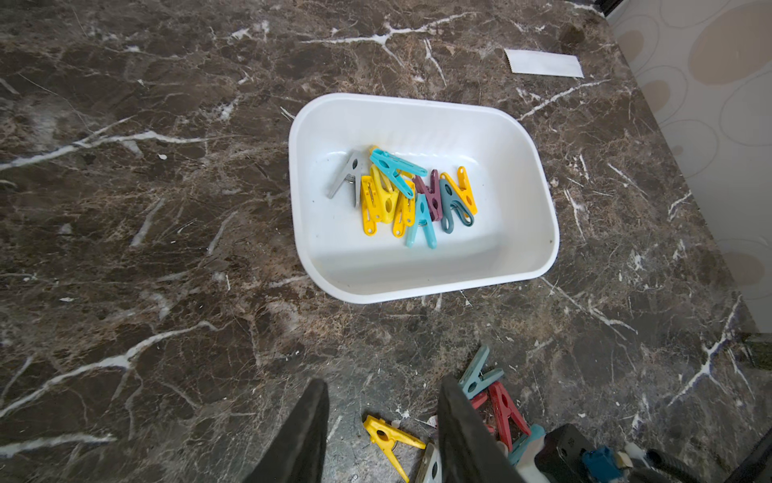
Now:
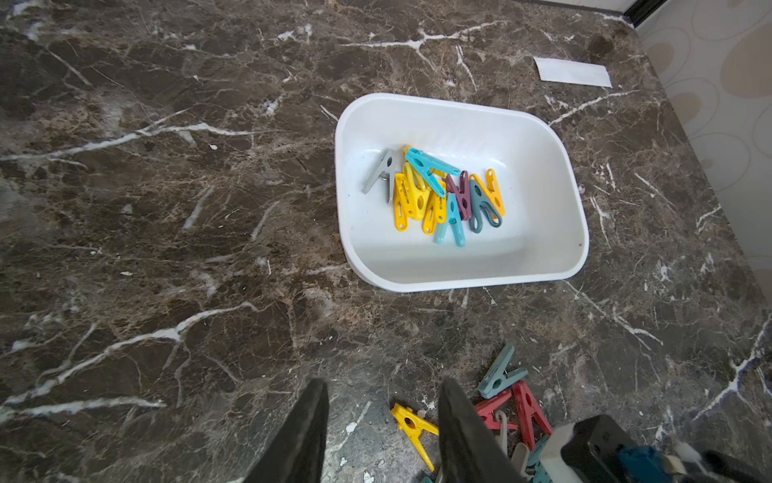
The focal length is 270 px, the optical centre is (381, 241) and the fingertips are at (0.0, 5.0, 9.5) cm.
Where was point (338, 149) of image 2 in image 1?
[292, 153]
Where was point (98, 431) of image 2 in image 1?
[39, 474]
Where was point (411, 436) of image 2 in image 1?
[384, 448]
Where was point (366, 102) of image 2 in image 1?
[323, 103]
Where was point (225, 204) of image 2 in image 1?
[177, 218]
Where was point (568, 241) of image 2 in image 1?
[539, 238]
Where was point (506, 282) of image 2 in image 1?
[480, 284]
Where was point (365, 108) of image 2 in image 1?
[322, 109]
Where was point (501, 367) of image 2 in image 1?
[476, 369]
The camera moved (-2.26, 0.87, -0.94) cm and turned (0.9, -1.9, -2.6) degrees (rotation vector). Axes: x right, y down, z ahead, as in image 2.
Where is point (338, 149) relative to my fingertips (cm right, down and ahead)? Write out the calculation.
Match in image 1: (292, 153)
Lens distortion: small
Without the rotation = (292, 153) rotated by (-0.9, 1.9, 2.6) degrees = (306, 155)
Disparity in x = 306 − 338 = -32 px
Pixels from centre = 306 − 381 = -75 px
Depth = (focal length × move right − pixels from centre × move ahead) / disparity = (270 × (-2.26) − (-75) × (-0.94)) / (-32) = (-610.2 − 70.5) / (-32) = -680.7 / (-32) = 21.3 cm
Right of the camera ≈ -3.4 cm
Down from the camera ≈ -6.8 cm
From the fingertips = (right, down, depth) − fingertips = (-3.4, -6.8, 21.3) − (0.0, 5.0, 9.5) = (-3.4, -11.8, 11.8) cm
Would the fingertips close on that exact spot? no
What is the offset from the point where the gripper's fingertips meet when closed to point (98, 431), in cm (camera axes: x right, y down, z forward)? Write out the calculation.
Match in image 1: (39, 474)
Lens distortion: small
Without the rotation = (39, 474) rotated by (-0.9, 1.9, 2.6) degrees = (47, 457)
Disparity in x = 47 − 98 = -51 px
Pixels from centre = 47 − 381 = -334 px
Depth = (focal length × move right − pixels from centre × move ahead) / disparity = (270 × (-2.26) − (-334) × (-0.94)) / (-51) = (-610.2 − 313.96) / (-51) = -924.16 / (-51) = 18.1 cm
Right of the camera ≈ -19.1 cm
Down from the camera ≈ 12.0 cm
From the fingertips = (right, down, depth) − fingertips = (-19.1, 12.0, 18.1) − (0.0, 5.0, 9.5) = (-19.1, 7.0, 8.6) cm
Would the fingertips close on that exact spot? no
